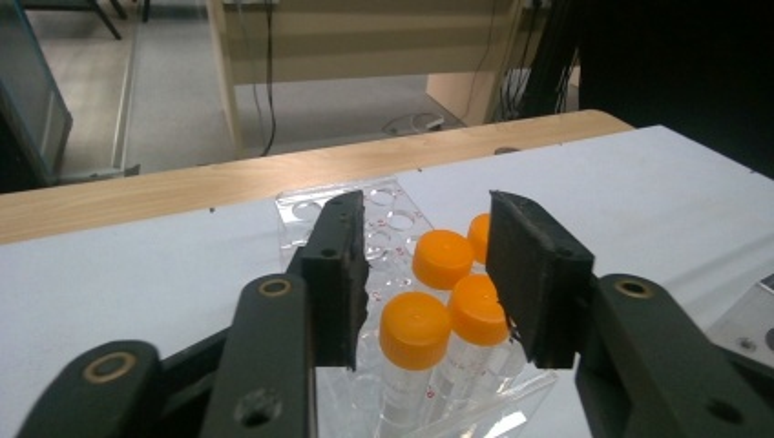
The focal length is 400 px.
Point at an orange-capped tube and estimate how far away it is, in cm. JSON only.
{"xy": [442, 263], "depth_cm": 13.3}
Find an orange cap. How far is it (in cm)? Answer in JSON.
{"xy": [415, 329], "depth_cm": 11.2}
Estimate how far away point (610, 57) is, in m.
1.26
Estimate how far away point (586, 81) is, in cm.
137.5
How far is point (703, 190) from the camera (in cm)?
42.7
